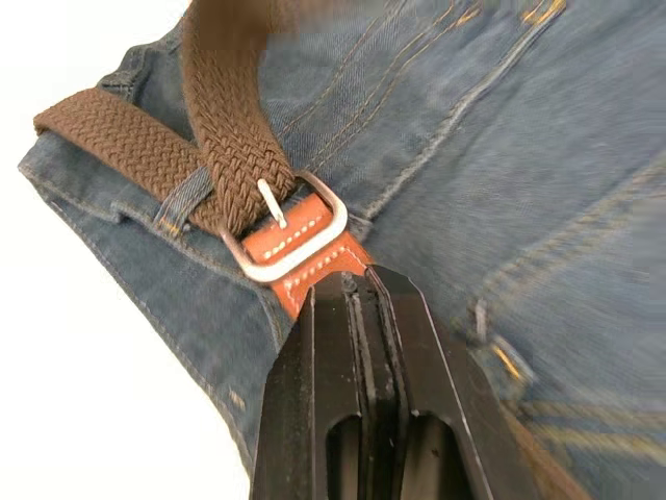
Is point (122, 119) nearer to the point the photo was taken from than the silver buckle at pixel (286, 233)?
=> No.
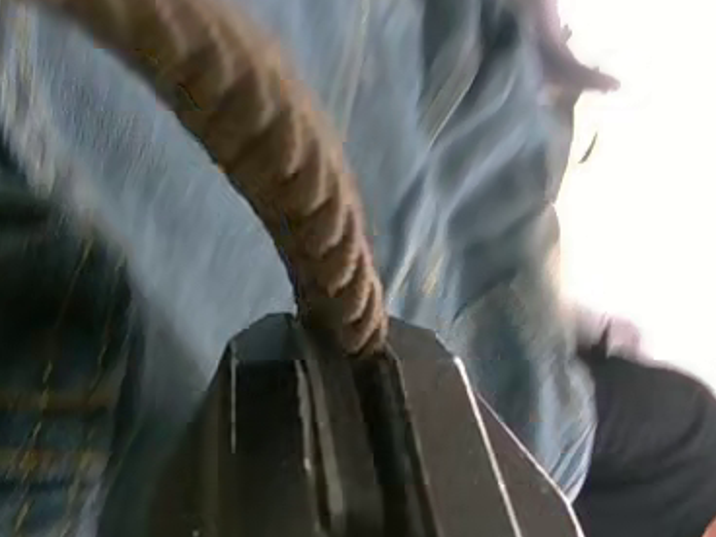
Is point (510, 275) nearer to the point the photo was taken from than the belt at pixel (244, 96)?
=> No.
